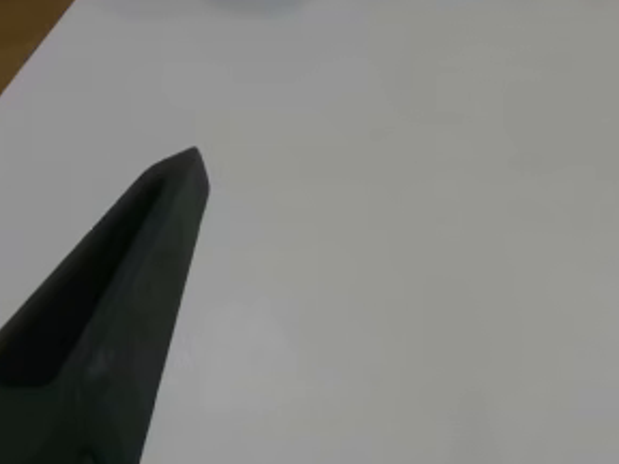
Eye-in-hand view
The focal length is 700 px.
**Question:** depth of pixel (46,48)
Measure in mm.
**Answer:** 455 mm

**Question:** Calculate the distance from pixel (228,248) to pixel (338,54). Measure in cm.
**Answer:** 16.3 cm

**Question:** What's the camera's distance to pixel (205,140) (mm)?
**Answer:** 374 mm

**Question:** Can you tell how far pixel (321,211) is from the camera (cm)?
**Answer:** 32.5 cm

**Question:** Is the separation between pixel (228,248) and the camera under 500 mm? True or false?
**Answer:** true

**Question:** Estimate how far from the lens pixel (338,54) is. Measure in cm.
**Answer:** 42.0 cm

